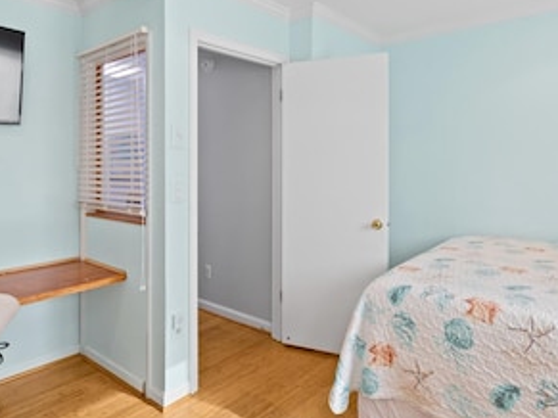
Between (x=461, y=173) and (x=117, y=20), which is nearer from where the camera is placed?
(x=117, y=20)

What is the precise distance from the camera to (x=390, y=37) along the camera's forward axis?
3353mm

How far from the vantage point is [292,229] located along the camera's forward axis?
303 cm

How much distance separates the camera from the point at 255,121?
3.37 metres

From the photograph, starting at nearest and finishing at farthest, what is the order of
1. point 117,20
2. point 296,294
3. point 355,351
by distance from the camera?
point 355,351 → point 117,20 → point 296,294

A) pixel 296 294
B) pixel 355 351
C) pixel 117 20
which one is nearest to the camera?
pixel 355 351

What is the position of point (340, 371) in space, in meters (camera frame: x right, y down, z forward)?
(0.30, 0.74, 2.10)

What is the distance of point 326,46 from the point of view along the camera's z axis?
9.82ft

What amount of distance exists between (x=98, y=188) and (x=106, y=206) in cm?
15

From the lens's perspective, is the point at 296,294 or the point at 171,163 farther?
the point at 296,294

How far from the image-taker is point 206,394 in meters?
2.61

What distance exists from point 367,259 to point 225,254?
145cm

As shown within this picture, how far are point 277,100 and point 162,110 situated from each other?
98cm

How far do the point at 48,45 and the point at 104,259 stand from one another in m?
1.47

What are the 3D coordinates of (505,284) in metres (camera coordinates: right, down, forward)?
(1.05, 0.33, 1.94)

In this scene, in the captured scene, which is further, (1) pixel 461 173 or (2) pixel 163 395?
(1) pixel 461 173

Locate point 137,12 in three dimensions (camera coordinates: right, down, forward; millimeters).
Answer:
(-838, -1190, 2372)

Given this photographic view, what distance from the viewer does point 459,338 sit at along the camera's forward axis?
1793mm

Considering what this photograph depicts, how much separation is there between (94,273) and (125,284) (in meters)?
0.21

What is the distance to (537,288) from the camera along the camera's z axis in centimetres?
188

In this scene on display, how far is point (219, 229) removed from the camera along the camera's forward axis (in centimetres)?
381

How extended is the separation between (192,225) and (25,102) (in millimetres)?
1376

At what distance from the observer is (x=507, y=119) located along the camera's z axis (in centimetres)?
291
